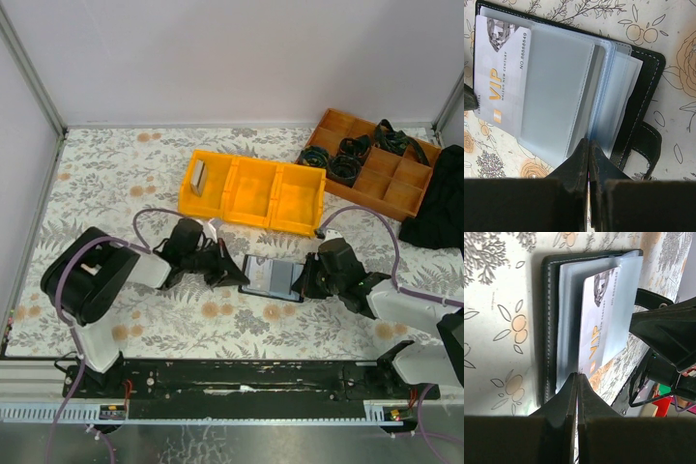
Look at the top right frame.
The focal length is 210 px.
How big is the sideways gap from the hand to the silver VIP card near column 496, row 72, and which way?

For the fingers to line up with the silver VIP card near column 496, row 72, the hand should shift 7.4 centimeters left.

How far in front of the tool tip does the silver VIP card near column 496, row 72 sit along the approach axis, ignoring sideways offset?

The forward distance from the fingertips along the approach axis to the silver VIP card near column 496, row 72 is 5.1 centimeters.

